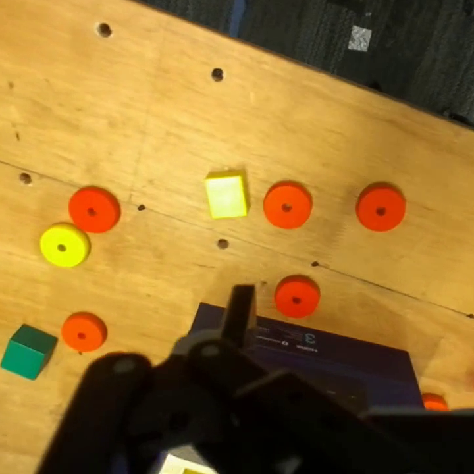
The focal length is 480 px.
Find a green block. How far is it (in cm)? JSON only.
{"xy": [29, 352], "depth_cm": 41.5}
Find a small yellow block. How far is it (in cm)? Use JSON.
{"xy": [226, 195], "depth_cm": 35.6}
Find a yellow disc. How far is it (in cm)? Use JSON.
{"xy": [64, 245], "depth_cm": 38.6}
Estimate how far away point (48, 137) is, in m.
0.358
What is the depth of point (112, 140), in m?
0.358
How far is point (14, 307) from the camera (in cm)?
42.3
